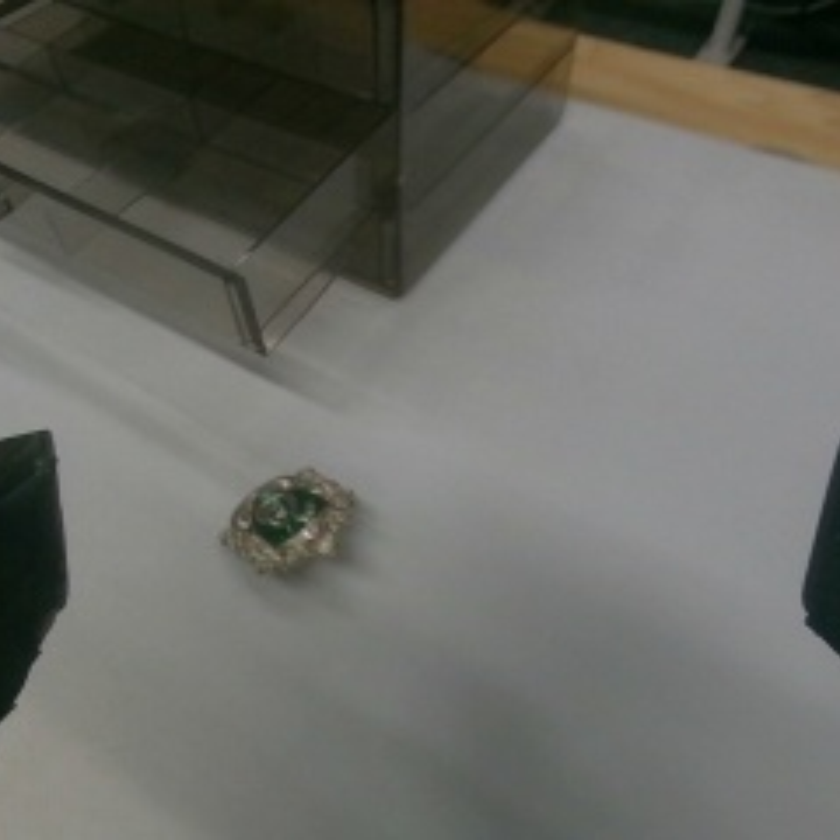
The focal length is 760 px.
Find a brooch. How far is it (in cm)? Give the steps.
Location: (292, 523)
Endpoints: (255, 568), (325, 476)
Span in pixels = √((325 - 255)² + (568 - 476)²) = 116 px
Real span ≈ 3.2 cm
Distance from the camera = focal length × real span / span in pixels = 760 × 3.2 / 116 = 21.0 cm
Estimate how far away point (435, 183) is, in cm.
24.9
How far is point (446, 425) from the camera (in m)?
0.235
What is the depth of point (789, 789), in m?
0.170
